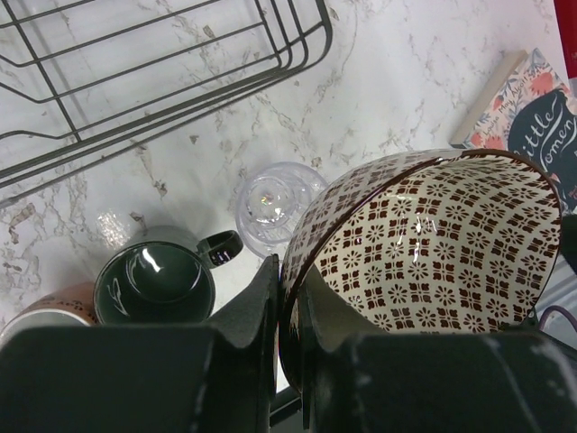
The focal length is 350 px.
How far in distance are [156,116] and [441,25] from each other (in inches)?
12.74

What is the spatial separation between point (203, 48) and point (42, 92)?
0.477 feet

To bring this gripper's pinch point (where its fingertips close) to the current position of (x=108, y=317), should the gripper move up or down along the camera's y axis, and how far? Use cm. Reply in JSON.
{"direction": "down", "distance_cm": 5.9}

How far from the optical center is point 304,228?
121mm

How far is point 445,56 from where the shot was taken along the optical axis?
1.310 ft

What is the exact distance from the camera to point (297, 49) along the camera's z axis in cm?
35.5

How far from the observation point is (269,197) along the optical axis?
372 mm

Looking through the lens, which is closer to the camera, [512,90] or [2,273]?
[2,273]

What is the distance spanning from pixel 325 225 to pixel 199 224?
0.27 metres

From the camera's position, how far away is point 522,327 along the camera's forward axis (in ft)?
0.51

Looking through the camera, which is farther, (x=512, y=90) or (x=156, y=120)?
(x=512, y=90)

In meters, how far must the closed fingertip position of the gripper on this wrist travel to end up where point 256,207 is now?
0.23

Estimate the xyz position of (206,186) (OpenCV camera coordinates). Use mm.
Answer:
(-87, -32, 355)

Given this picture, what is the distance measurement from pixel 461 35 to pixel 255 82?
0.807 feet

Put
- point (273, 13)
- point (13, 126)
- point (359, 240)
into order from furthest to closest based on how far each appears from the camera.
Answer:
point (273, 13) > point (13, 126) > point (359, 240)

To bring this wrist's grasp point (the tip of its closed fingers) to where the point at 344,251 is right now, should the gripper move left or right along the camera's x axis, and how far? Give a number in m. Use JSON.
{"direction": "right", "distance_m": 0.026}

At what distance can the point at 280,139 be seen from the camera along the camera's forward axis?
366mm

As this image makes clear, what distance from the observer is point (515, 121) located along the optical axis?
407mm

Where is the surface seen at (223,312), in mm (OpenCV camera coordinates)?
(-17, 23, 86)

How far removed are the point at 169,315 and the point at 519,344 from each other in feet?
1.10

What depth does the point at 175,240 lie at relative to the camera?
28.7 centimetres

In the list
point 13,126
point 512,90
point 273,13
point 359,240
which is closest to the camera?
point 359,240

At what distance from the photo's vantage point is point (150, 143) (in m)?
0.34

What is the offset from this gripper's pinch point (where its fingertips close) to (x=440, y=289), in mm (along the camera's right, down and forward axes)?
(74, 17, 26)

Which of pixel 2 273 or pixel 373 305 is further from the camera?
pixel 2 273

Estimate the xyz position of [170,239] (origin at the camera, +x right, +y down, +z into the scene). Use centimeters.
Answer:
(-9.9, 1.8, 28.5)
